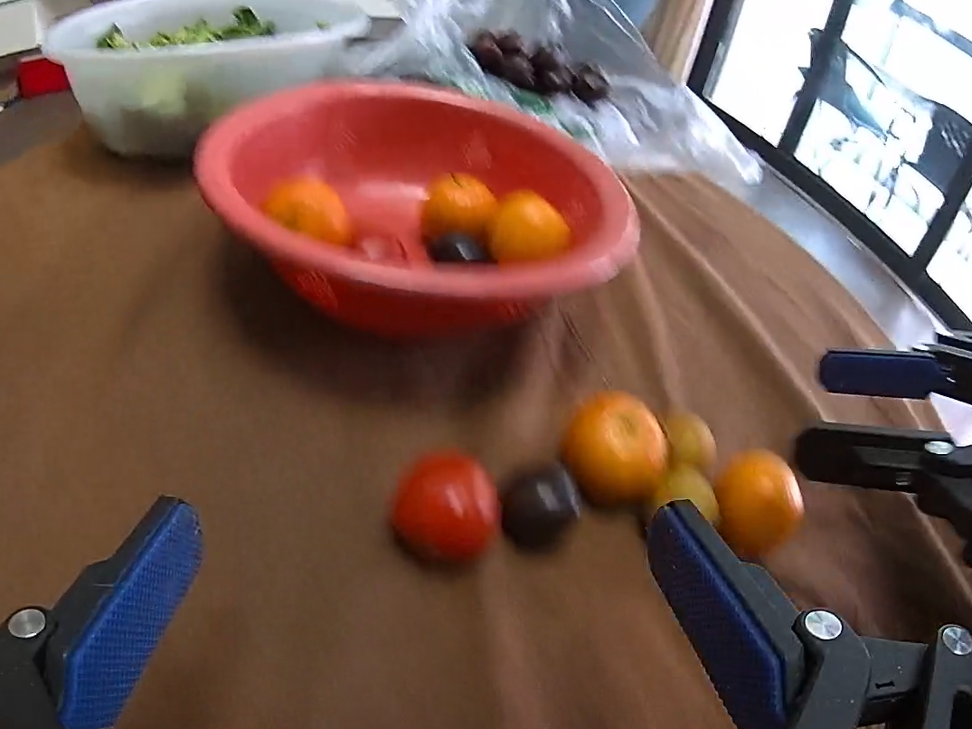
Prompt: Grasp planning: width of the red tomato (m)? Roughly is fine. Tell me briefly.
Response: About 0.03 m.

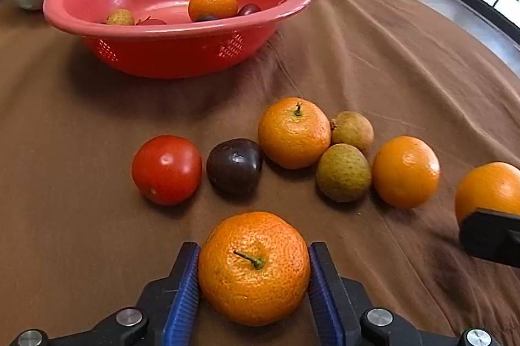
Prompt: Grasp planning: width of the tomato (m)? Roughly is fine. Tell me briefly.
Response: About 0.03 m.

